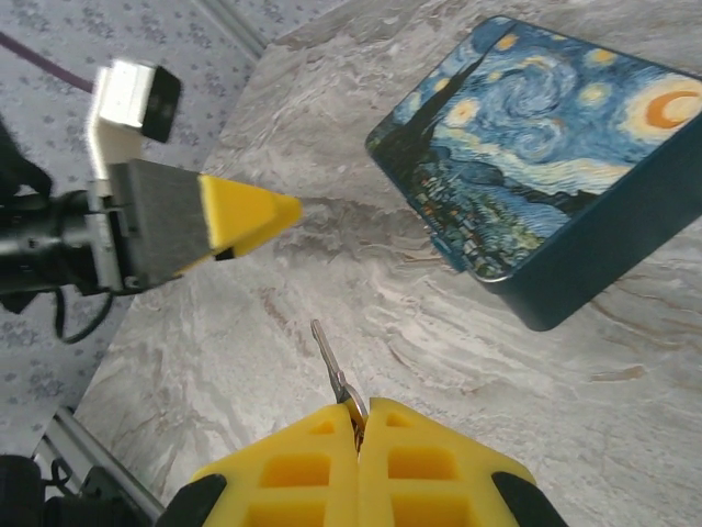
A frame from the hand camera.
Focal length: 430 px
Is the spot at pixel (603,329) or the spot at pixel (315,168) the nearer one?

spot at pixel (603,329)

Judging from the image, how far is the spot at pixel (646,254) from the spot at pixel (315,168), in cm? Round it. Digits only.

35

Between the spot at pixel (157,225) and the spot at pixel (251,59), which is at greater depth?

spot at pixel (251,59)

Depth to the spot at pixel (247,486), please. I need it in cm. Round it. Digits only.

6

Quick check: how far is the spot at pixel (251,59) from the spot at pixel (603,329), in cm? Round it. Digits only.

85

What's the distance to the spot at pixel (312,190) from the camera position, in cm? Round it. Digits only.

48

